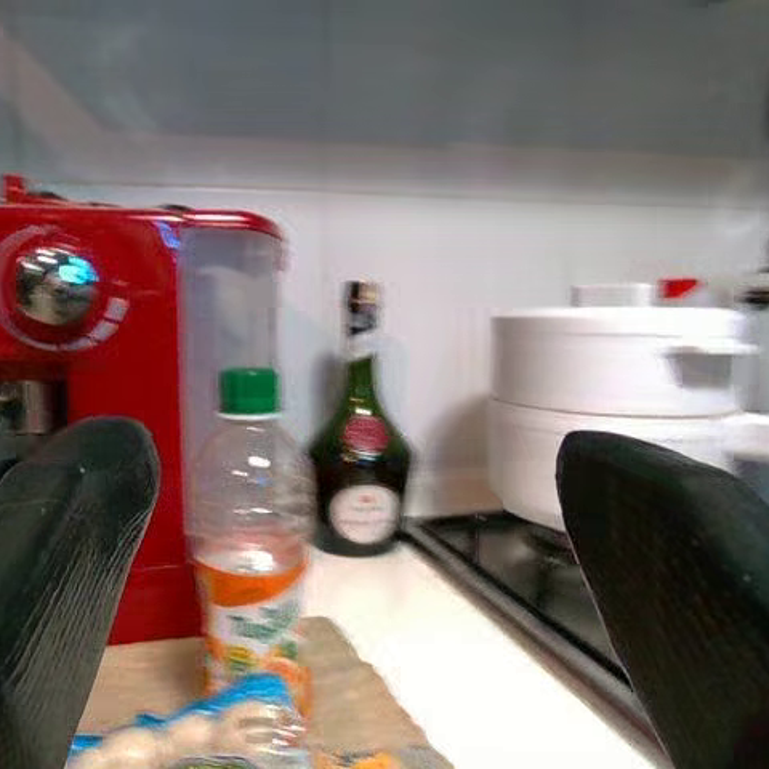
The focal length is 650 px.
Looking at the picture, what's the actual width of the green cap?
0.026 m
Which of the green cap or the bottle at (x=359, y=455) is the shorter distance from the camera?
the green cap
